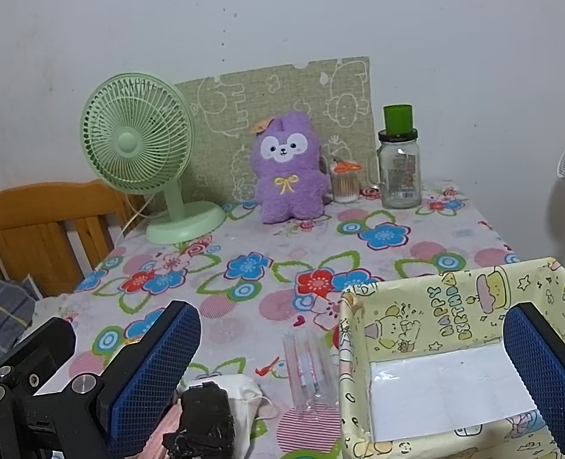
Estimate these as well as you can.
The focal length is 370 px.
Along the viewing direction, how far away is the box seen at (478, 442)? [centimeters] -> 15 cm
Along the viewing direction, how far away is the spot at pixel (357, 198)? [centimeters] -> 74 cm
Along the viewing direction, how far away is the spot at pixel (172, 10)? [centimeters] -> 68 cm
